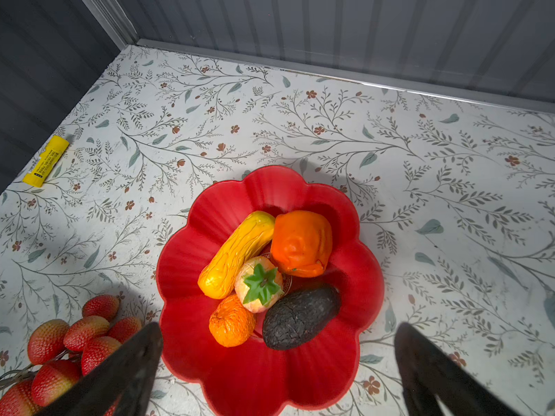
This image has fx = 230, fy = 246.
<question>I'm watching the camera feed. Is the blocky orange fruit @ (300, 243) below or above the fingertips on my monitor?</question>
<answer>above</answer>
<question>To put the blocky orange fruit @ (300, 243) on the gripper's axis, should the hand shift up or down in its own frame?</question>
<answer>down</answer>
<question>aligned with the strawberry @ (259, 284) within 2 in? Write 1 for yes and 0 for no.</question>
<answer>0</answer>
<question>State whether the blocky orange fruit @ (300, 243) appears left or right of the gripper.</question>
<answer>right</answer>
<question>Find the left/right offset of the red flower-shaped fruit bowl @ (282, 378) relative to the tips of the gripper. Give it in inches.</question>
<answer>right: 0.2</answer>
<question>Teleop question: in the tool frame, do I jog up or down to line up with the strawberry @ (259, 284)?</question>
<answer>down</answer>
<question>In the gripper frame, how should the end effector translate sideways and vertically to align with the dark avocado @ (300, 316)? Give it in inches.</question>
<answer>right: 0.9, down: 4.5</answer>
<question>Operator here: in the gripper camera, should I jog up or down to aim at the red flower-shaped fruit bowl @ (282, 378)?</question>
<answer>down</answer>
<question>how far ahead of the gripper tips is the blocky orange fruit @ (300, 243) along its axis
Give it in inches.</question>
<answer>5.4</answer>
